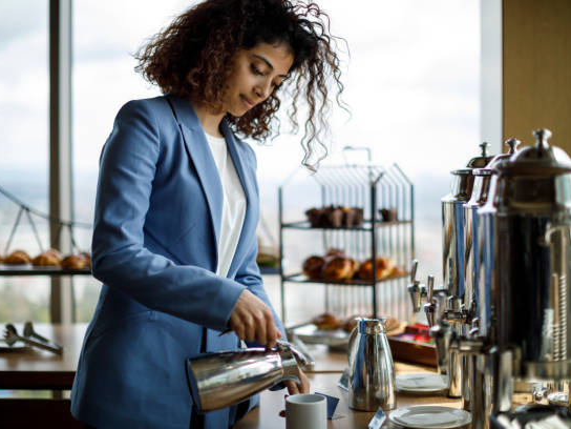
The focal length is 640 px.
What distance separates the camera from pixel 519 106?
2.67 metres

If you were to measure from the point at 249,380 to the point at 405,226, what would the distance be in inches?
82.0

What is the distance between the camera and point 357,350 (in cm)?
141

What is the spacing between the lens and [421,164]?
3354 millimetres

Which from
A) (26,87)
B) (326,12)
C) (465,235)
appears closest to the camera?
(465,235)

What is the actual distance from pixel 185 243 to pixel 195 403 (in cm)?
37

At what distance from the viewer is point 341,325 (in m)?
2.74

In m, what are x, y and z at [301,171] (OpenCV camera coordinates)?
(0.08, -0.20, 3.05)

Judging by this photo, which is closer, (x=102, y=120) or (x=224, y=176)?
(x=224, y=176)

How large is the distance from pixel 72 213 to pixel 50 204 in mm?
150

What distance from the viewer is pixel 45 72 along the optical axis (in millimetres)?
3580

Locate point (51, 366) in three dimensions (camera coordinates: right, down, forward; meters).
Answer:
(-0.81, 0.53, 2.21)

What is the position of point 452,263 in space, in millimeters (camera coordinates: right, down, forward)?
(373, 109, 1423)

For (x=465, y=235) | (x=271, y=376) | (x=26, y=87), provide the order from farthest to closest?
1. (x=26, y=87)
2. (x=465, y=235)
3. (x=271, y=376)

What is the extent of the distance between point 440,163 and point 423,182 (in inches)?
6.0

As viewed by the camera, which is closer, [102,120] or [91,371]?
[91,371]

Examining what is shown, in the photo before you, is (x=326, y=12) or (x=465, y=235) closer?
(x=465, y=235)

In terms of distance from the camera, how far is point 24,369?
2153 mm

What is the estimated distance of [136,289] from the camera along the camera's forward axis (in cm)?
115

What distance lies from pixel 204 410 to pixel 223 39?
82cm

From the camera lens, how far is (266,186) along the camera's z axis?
352 cm

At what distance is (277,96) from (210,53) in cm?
41

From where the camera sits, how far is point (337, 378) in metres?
1.87
